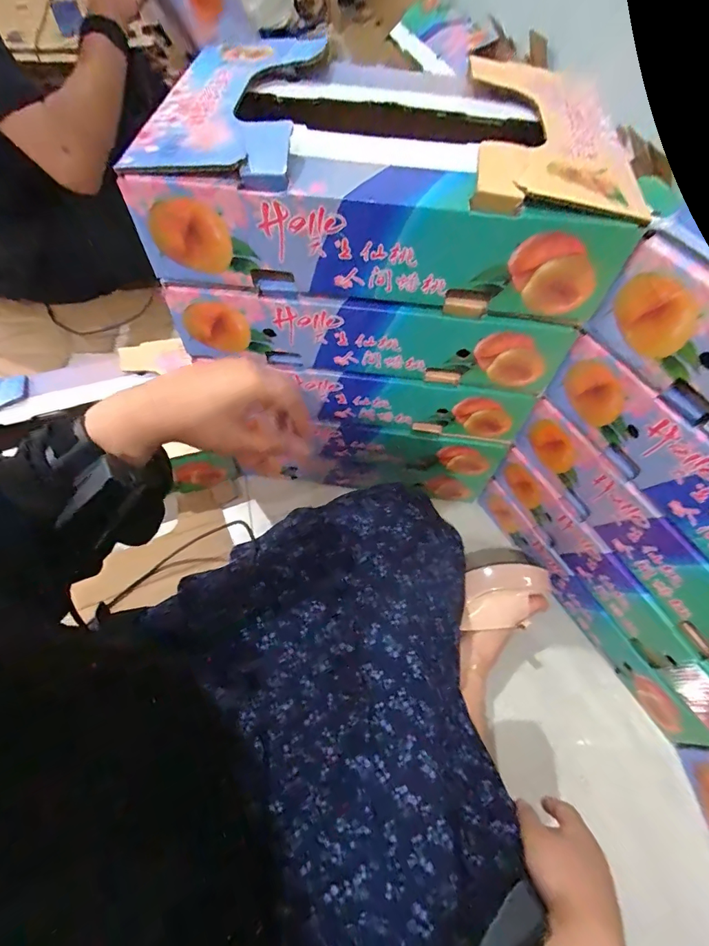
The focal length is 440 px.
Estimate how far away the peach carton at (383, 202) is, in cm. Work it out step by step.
Edges: (118, 165), (646, 202)
Real size ≈ 49.4 cm
Size in the image = sqrt((646 - 118)^2 + (202 - 165)^2) = 529 px
Distance = focal length * real size / size in the image = 440 * 49.4 / 529 = 41.1 cm
